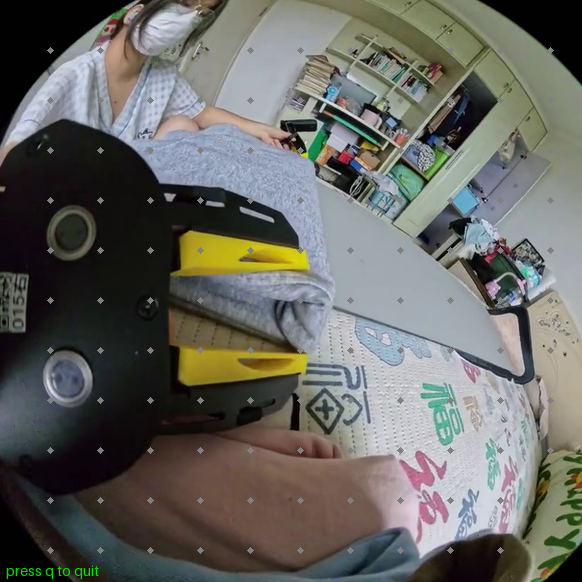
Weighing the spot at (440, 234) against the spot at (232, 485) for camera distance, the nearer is the spot at (232, 485).
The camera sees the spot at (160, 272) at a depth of 5.0 centimetres.
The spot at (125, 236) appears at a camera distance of 4.3 centimetres.
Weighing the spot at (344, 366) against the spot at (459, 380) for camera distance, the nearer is the spot at (344, 366).
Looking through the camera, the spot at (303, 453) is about 11.0 centimetres away.
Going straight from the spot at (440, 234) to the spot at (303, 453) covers 346.3 centimetres.
